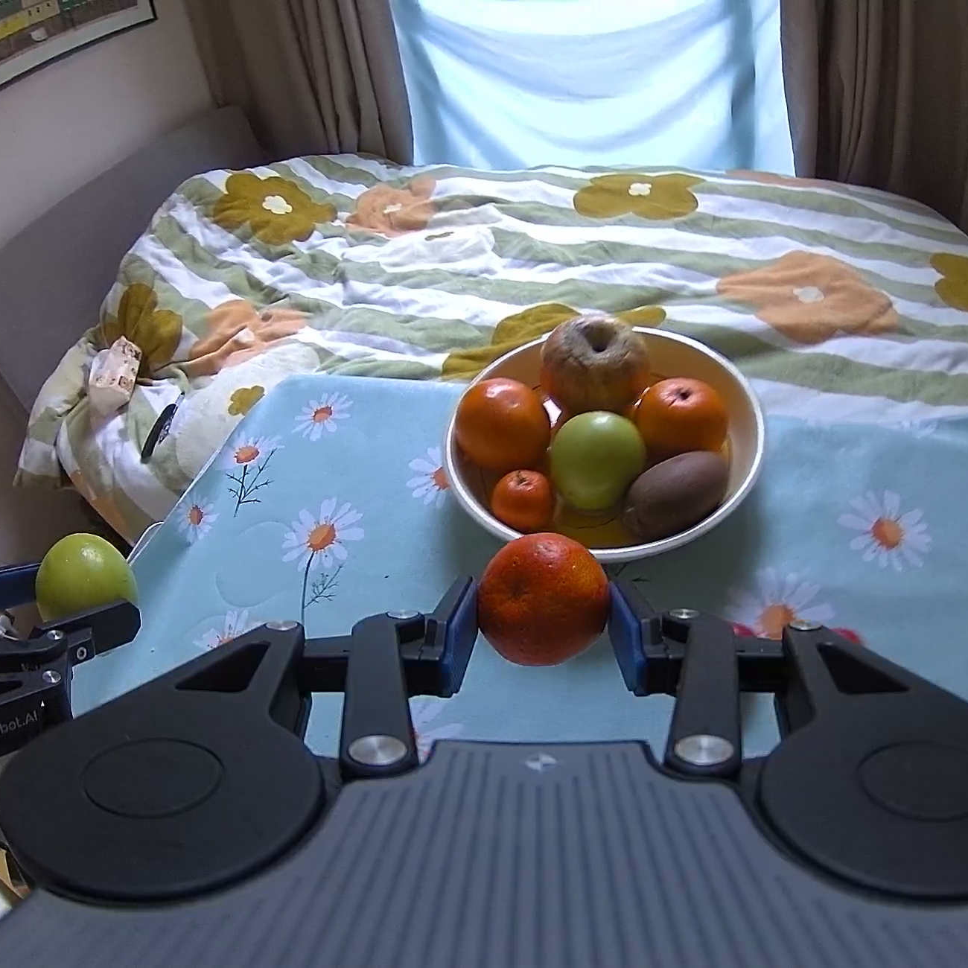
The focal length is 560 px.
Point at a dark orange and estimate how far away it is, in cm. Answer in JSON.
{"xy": [543, 599], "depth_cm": 12.4}
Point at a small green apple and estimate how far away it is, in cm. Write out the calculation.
Location: (597, 459)
Opposite edges: (563, 500), (625, 418)
Apparent size = sqrt((625 - 563)^2 + (500 - 418)^2) = 103 px
Physical size ≈ 5.7 cm
Depth = focal length * physical size / apparent size = 560 * 5.7 / 103 = 31.0 cm
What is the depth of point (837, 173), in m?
1.175
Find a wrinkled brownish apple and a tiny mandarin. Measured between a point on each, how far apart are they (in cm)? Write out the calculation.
Wrinkled brownish apple: at (595, 363), depth ≈ 33.0 cm
Tiny mandarin: at (523, 499), depth ≈ 30.3 cm
Gap in the image plane ≈ 9.0 cm
Depth gap = 33.0 - 30.3 = 2.7 cm
Straight-line distance = sqrt(gap in the image plane^2 + depth gap^2) = sqrt(9.0^2 + 2.7^2) = 9.4 cm
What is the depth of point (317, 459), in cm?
40.0
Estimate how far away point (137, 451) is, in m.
0.761
